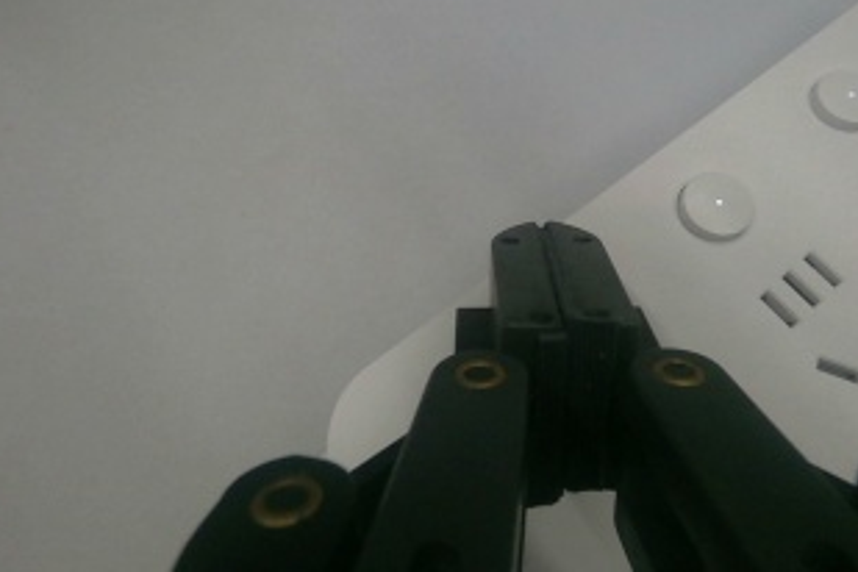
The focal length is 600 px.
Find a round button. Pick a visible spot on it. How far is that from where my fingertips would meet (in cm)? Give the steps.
Where the fingertips would meet: at (521, 284), depth ≈ 11.2 cm
Round button: at (715, 195), depth ≈ 11.6 cm
Forward = object depth - fingertip depth = 11.6 - 11.2 = 0.4 cm
Right of the fingertips ≈ 3.8 cm
Down from the fingertips ≈ -1.7 cm
Total distance = sqrt(forward^2 + right^2 + down^2) = sqrt(0.4^2 + 3.8^2 + (-1.7)^2) = 4.2 cm
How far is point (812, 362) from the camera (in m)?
0.105
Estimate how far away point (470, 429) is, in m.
0.062
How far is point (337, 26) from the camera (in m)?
0.177
